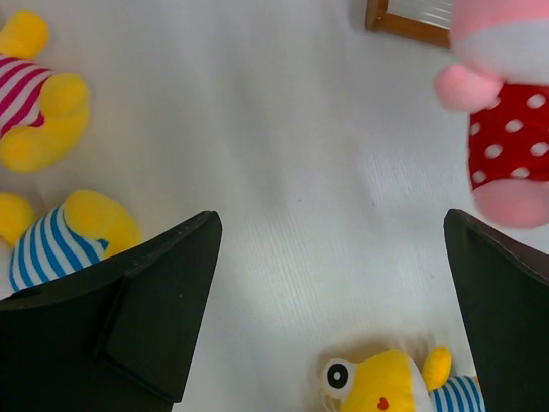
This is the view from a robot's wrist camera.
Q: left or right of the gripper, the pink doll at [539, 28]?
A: Pretty sure it's right.
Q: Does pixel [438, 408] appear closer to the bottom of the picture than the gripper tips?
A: Yes.
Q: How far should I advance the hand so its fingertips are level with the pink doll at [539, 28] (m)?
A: 0.115 m along the approach axis.
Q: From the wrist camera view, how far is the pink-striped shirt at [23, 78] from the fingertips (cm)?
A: Roughly 30.7 cm.
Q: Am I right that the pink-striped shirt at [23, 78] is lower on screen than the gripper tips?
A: No.
